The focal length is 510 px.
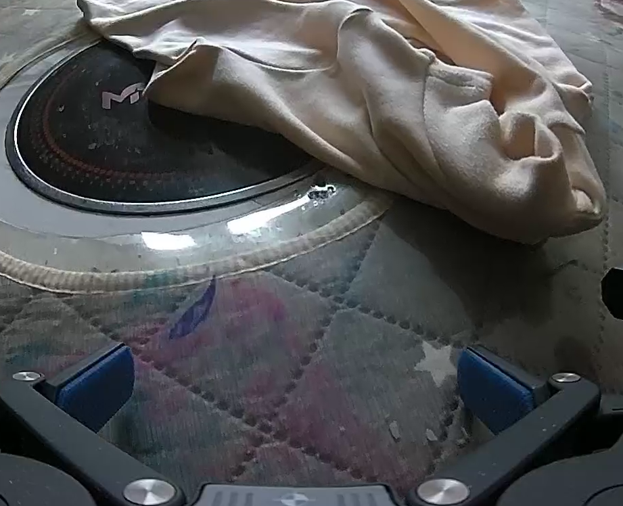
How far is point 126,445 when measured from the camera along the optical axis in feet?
0.471

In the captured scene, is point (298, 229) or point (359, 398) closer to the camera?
point (359, 398)

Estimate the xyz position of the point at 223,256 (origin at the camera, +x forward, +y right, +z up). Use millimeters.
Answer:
(196, -34, -2)

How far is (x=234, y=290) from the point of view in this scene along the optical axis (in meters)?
0.185

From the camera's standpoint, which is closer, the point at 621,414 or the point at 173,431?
the point at 621,414

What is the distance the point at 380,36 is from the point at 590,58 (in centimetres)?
20.6

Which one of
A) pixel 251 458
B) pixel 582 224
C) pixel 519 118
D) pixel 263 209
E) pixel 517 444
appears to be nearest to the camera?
pixel 517 444

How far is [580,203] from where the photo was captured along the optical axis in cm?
16.7

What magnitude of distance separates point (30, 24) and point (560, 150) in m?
0.440

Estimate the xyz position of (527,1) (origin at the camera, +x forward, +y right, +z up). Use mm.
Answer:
(406, 208, 236)

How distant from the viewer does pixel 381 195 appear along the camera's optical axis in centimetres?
22.2

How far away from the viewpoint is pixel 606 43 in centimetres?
35.3

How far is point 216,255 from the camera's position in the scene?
19.7 cm

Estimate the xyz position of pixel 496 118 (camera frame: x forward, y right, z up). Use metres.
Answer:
(0.198, 0.078, 0.056)

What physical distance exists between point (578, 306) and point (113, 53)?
1.091 ft

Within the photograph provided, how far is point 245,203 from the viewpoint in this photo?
0.715 feet

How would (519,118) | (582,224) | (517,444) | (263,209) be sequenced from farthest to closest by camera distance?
(263,209) → (519,118) → (582,224) → (517,444)

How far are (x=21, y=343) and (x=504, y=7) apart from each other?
16.14 inches

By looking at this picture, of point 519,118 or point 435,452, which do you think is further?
point 519,118

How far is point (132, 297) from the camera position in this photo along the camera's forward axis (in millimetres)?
183

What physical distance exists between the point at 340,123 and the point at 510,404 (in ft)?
0.539

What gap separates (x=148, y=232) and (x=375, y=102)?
0.114 meters

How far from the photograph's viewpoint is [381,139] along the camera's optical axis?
0.697 ft
